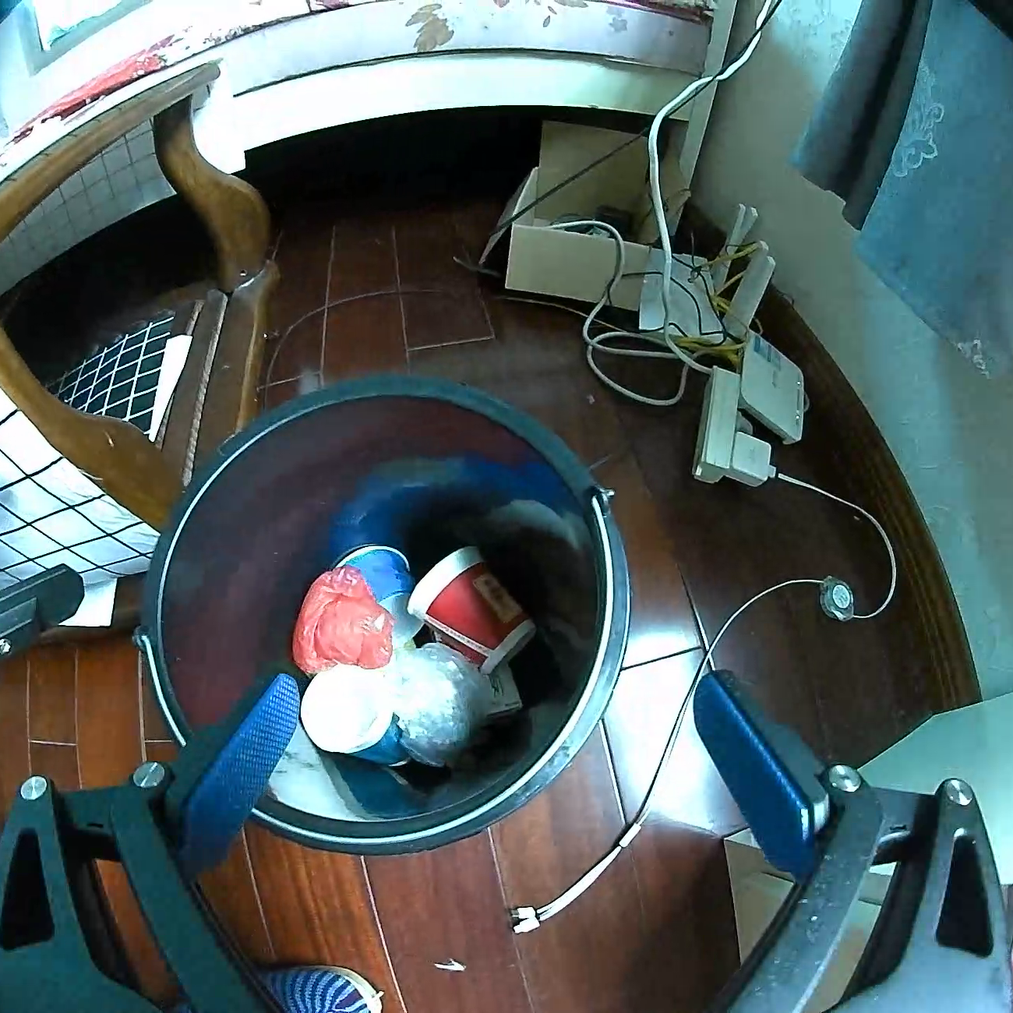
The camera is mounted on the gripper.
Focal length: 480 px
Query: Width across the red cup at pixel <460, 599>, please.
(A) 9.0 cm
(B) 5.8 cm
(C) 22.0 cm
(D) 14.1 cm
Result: B
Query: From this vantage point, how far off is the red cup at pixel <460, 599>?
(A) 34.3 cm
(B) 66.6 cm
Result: A
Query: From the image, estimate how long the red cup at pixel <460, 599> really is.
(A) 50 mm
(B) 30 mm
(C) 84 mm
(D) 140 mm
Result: C
